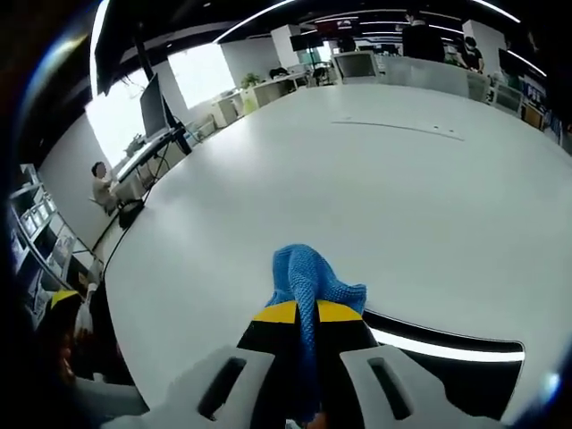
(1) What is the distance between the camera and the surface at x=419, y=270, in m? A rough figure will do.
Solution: 0.13 meters
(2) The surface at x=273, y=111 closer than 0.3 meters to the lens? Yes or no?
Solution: no
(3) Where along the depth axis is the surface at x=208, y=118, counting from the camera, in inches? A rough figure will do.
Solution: 156 inches
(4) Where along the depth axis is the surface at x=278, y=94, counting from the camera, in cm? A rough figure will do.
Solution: 351 centimeters
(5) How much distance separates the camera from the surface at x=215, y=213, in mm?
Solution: 253 millimeters
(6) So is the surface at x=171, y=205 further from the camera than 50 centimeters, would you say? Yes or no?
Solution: no
